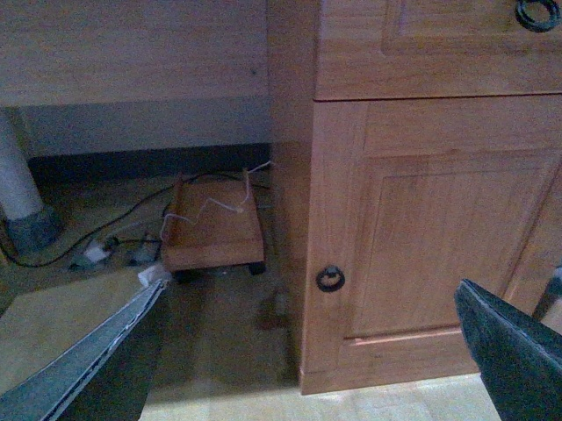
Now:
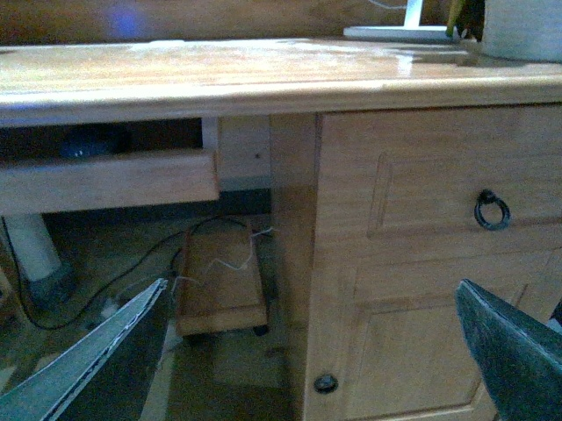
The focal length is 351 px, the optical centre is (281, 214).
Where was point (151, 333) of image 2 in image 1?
on the gripper
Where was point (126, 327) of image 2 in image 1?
on the gripper
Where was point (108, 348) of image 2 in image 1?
on the gripper
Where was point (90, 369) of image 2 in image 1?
on the gripper
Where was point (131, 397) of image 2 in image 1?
on the gripper
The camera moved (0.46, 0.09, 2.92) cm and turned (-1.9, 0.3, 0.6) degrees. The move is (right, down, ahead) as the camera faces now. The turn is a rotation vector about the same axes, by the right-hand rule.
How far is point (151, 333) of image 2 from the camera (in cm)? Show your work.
Same point in image 1: it moves with the camera, so can't triangulate
Estimated depth ≈ 8.7 cm
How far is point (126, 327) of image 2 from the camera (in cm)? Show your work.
Same point in image 1: it moves with the camera, so can't triangulate
Estimated depth ≈ 7.7 cm
